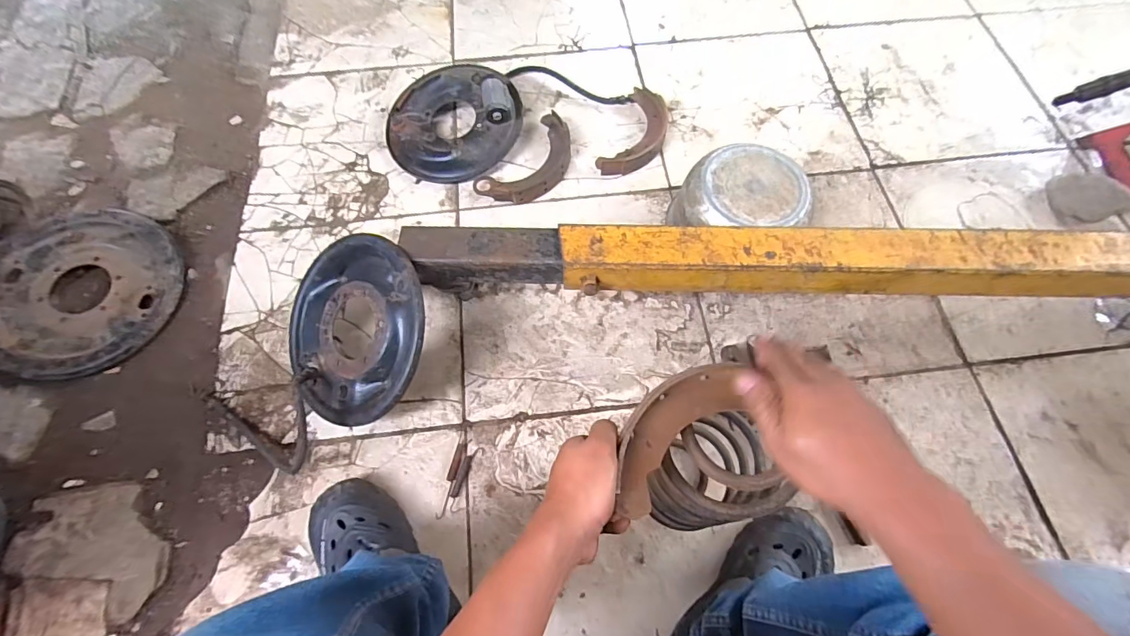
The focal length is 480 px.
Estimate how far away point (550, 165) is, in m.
0.902
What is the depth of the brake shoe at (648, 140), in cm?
94.7
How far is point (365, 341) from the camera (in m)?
0.687
